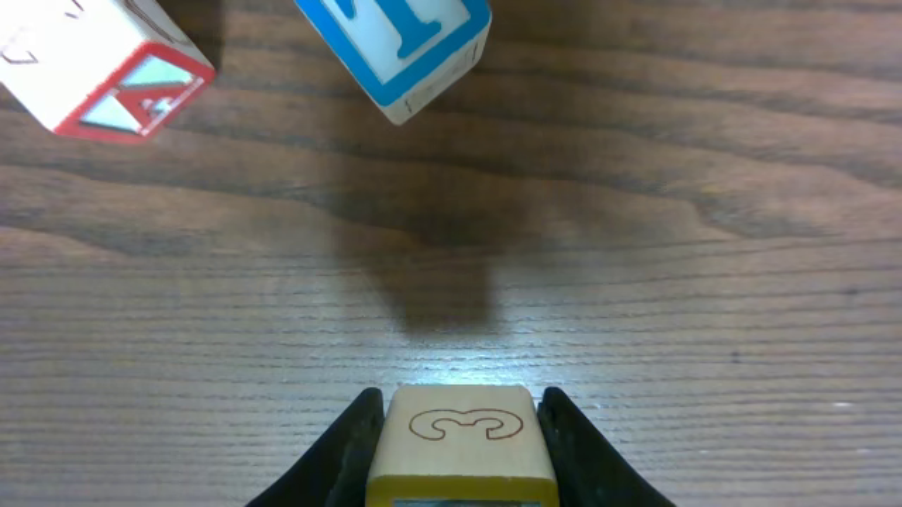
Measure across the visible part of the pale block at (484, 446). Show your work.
Real span ≈ 2.7 cm
Opposite edges: (378, 446), (544, 446)
Span in the image = 544 − 378 = 166 px
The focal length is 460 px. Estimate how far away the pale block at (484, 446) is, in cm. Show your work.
Distance from the camera = focal length × real span / span in the image = 460 × 2.7 / 166 = 7.5 cm
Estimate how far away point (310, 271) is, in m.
0.130
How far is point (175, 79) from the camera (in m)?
0.109
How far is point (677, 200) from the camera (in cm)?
12.9
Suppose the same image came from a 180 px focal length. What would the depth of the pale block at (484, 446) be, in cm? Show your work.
Distance from the camera = focal length × real span / span in the image = 180 × 2.7 / 166 = 2.9 cm
